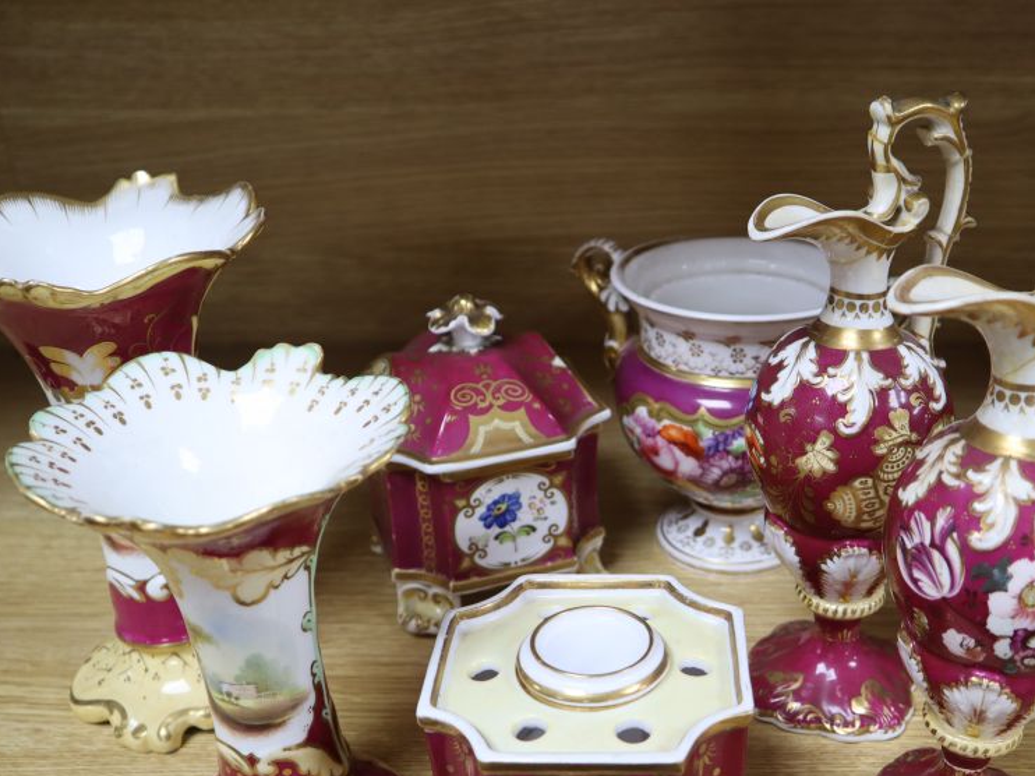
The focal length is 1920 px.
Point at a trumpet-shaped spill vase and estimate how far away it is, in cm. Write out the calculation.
Position in the image: (71, 353)
Endpoints: (76, 203), (155, 751)
Span in pixels = sqrt((155 - 76)**2 + (751 - 203)**2) = 554 px
Actual span ~ 18.3 cm
Distance = focal length * actual span / span in pixels = 1920 * 18.3 / 554 = 63.4 cm
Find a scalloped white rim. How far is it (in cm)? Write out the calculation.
Position in the image: (208, 441)
Endpoints: (10, 469), (406, 411)
Span in pixels = sqrt((406 - 10)**2 + (469 - 411)**2) = 400 px
Actual span ~ 11.7 cm
Distance = focal length * actual span / span in pixels = 1920 * 11.7 / 400 = 56.2 cm
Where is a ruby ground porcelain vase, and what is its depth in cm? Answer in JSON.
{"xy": [1010, 545], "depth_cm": 50.6}
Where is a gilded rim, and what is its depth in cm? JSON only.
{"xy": [66, 293], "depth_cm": 56.4}
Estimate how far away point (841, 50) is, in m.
0.769
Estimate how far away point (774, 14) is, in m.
0.764
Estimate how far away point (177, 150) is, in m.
0.816
